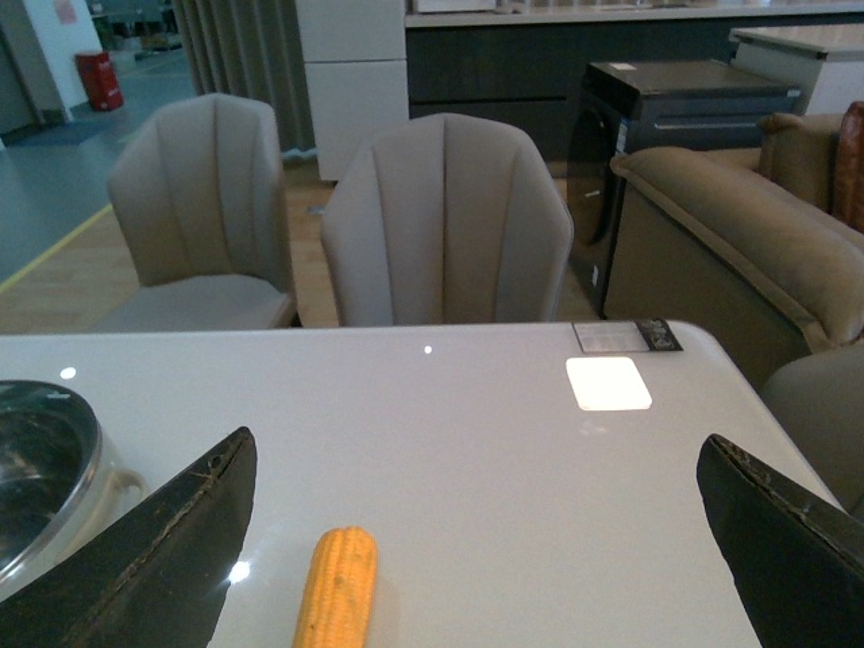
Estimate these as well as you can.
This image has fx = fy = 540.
* **the corn lateral position vs fingertips:** 0.075m left
* **hand move to the pot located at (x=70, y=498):** 0.247m left, 0.203m down, 0.172m forward
* **axial distance tip to the corn:** 0.168m
